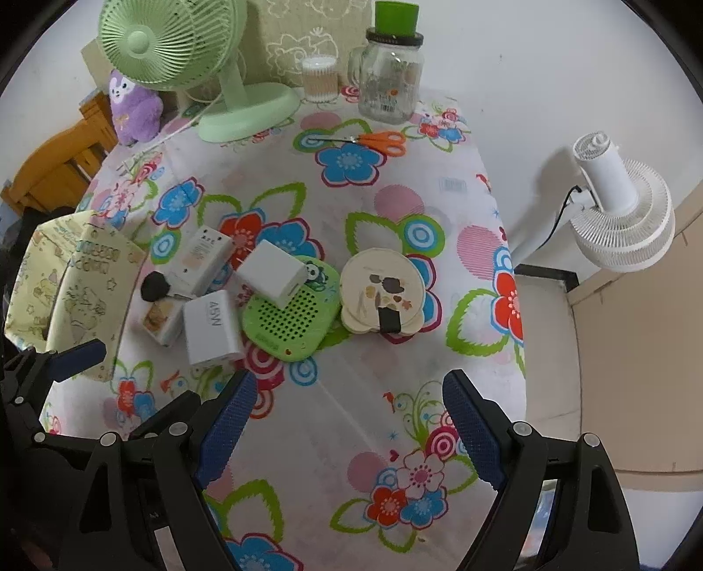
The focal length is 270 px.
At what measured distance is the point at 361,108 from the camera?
327mm

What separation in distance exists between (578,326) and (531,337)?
0.310 m

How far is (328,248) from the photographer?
25.2 cm

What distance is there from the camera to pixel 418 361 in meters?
0.216

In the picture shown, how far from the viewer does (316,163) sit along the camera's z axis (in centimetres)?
29.4

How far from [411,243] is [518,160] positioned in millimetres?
503

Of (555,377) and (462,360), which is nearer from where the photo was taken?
(462,360)

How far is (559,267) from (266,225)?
1.253 meters

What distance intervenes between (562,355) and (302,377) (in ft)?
4.103

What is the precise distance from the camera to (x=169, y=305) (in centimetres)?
21.0

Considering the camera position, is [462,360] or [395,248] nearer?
[462,360]

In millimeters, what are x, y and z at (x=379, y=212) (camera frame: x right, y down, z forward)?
(31, -90, 267)

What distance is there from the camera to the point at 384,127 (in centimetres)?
32.4

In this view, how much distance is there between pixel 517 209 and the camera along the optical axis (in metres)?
0.651

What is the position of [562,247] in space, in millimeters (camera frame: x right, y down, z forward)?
(849, -211, 817)

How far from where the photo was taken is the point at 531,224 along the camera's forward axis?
696 mm

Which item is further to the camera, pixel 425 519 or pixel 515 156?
pixel 515 156

